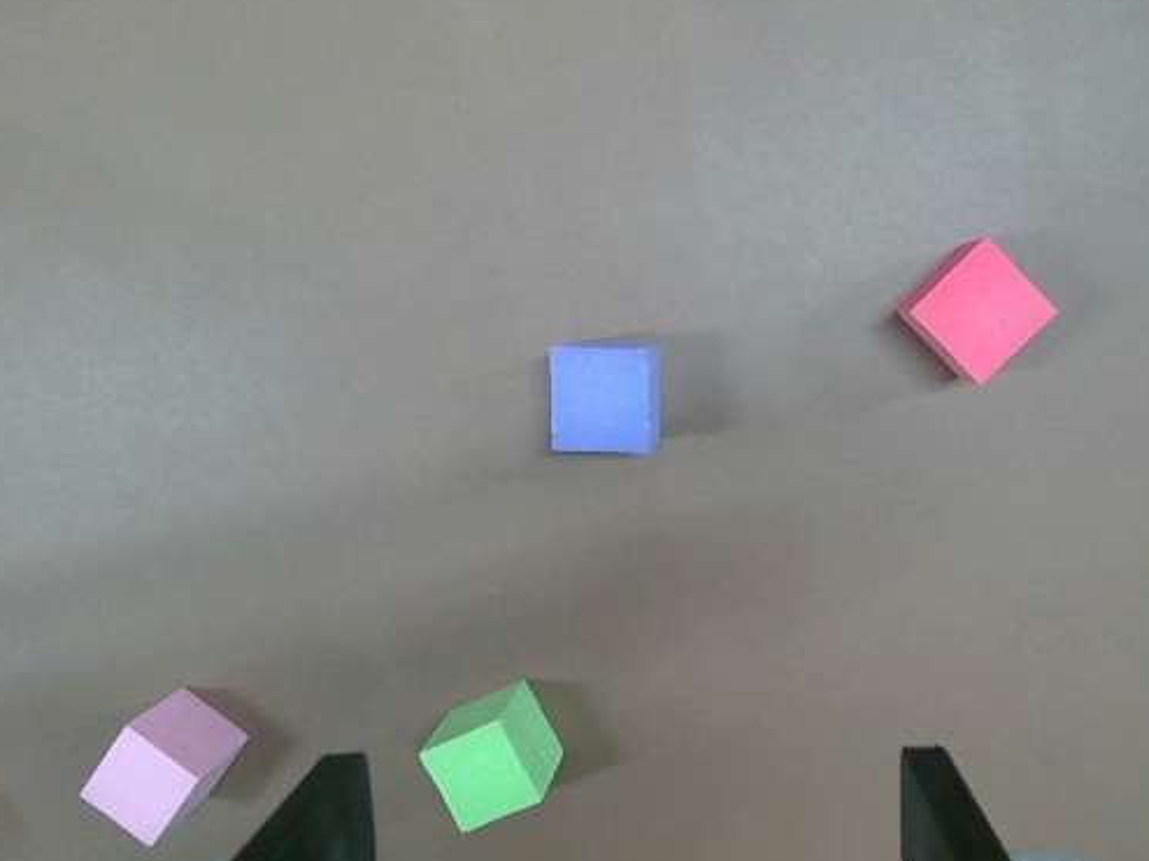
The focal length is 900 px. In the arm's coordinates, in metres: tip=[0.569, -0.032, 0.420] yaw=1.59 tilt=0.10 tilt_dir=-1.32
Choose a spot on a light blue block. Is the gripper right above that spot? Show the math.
Light blue block: at (603, 385)
Going straight down, the gripper lands at: (737, 435)
Error right in the picture ≈ -0.076 m
Error up in the picture ≈ 0.038 m
Picture right, in the arm's axes = (cos(yaw), sin(yaw)) = (cos(1.59), sin(1.59)) = (-0.019, 1.000)
Picture up, in the arm's axes = (-sin(yaw), cos(yaw)) = (-1.000, -0.019)
Move = error right * picture right + error up * picture up = -0.076 * (-0.019, 1.000) + 0.038 * (-1.000, -0.019) = (-0.037, -0.077) m
New position = tip + move = (0.569, -0.032) + (-0.037, -0.077) = (0.532, -0.109) m
Distance to move = sqrt((-0.037)^2 + (-0.077)^2) = 0.085 m
Lined up (within 0.02 m)? 0.085 >= 0.02, so no
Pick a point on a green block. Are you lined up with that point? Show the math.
Green block: at (494, 755)
Going straight down, the gripper lands at: (737, 435)
Error right in the picture ≈ -0.148 m
Error up in the picture ≈ -0.186 m
Picture right, in the arm's axes = (cos(yaw), sin(yaw)) = (cos(1.59), sin(1.59)) = (-0.019, 1.000)
Picture up, in the arm's axes = (-sin(yaw), cos(yaw)) = (-1.000, -0.019)
Move = error right * picture right + error up * picture up = -0.148 * (-0.019, 1.000) + (-0.186) * (-1.000, -0.019) = (0.189, -0.144) m
New position = tip + move = (0.569, -0.032) + (0.189, -0.144) = (0.758, -0.176) m
Distance to move = sqrt(0.189^2 + (-0.144)^2) = 0.238 m
Lined up (within 0.02 m)? 0.238 >= 0.02, so no
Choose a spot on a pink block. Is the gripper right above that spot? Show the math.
Pink block: at (975, 308)
Going straight down, the gripper lands at: (737, 435)
Error right in the picture ≈ 0.139 m
Error up in the picture ≈ 0.080 m
Picture right, in the arm's axes = (cos(yaw), sin(yaw)) = (cos(1.59), sin(1.59)) = (-0.019, 1.000)
Picture up, in the arm's axes = (-sin(yaw), cos(yaw)) = (-1.000, -0.019)
Move = error right * picture right + error up * picture up = 0.139 * (-0.019, 1.000) + 0.080 * (-1.000, -0.019) = (-0.083, 0.137) m
New position = tip + move = (0.569, -0.032) + (-0.083, 0.137) = (0.486, 0.105) m
Distance to move = sqrt((-0.083)^2 + 0.137^2) = 0.160 m
Lined up (within 0.02 m)? 0.160 >= 0.02, so no
